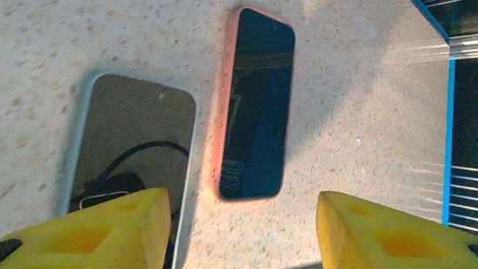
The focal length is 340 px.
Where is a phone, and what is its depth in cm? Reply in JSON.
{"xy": [261, 40], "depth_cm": 27.0}
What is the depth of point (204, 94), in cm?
24.4
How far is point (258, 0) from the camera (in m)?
0.288
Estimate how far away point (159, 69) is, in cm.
21.9
